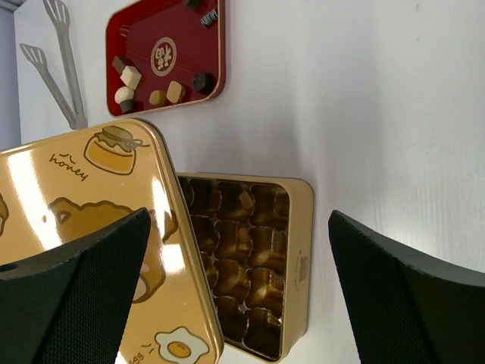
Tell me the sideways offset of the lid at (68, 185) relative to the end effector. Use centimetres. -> left 10.4
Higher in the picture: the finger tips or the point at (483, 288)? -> the finger tips
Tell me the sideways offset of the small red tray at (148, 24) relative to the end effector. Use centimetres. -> left 14.3
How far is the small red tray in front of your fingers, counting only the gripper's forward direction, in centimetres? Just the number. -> 38.7
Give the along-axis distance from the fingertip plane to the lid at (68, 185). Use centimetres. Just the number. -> 3.1
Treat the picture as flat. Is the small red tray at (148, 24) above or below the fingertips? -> above
